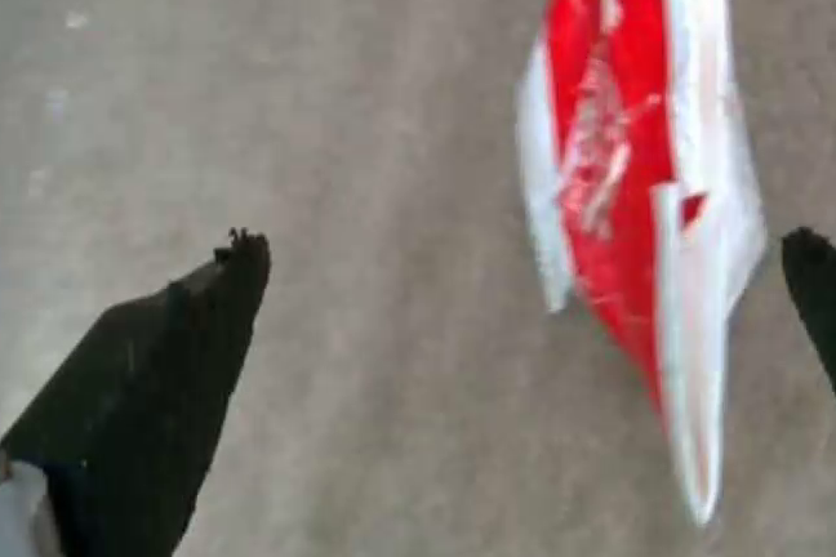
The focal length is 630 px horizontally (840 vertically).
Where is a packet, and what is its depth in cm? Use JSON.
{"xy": [630, 170], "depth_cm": 19.7}
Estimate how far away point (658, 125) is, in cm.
18.1
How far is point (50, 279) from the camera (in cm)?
31.0
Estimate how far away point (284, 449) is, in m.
0.28
